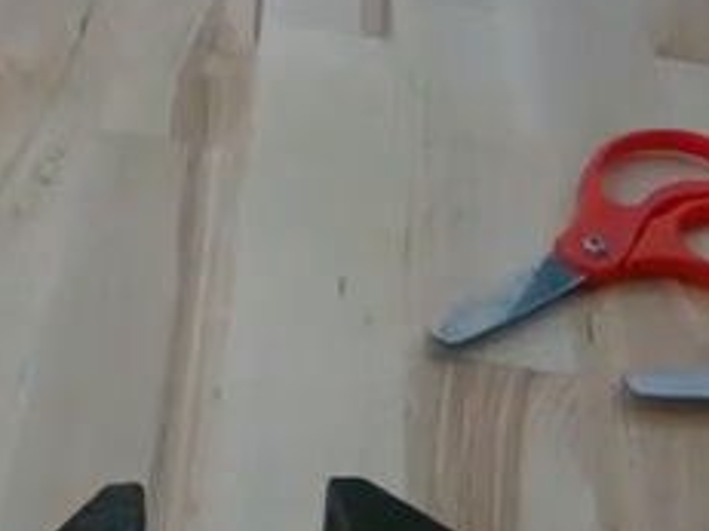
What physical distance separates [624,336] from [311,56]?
128 millimetres

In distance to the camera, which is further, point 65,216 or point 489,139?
point 489,139

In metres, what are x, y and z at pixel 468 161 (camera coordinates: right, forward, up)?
(0.031, 0.304, 0.030)

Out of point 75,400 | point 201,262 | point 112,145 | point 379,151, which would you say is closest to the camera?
point 75,400

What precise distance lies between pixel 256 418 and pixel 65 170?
9.2cm

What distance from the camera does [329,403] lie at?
0.768 feet

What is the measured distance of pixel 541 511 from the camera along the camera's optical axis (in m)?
0.228

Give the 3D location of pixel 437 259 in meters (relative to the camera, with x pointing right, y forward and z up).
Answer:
(0.020, 0.274, 0.001)

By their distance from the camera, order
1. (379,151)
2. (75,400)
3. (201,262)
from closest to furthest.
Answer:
(75,400), (201,262), (379,151)

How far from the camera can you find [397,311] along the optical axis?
0.258 m

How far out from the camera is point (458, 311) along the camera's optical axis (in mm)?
261

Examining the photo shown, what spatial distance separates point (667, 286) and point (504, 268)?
44 mm

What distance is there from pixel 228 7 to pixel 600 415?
0.578ft

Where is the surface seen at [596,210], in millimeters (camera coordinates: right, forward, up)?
(64, 291, 14)

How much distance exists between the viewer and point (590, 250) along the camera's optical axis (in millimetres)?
279

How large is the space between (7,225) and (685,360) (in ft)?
0.574

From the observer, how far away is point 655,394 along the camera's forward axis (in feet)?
0.830

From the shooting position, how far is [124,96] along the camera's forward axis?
292mm

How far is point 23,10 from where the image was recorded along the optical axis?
0.309 metres

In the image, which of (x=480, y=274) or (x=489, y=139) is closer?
(x=480, y=274)

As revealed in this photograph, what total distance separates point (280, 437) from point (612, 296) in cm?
10.3

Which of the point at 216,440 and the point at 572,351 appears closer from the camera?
the point at 216,440

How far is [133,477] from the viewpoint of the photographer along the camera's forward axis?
0.682ft
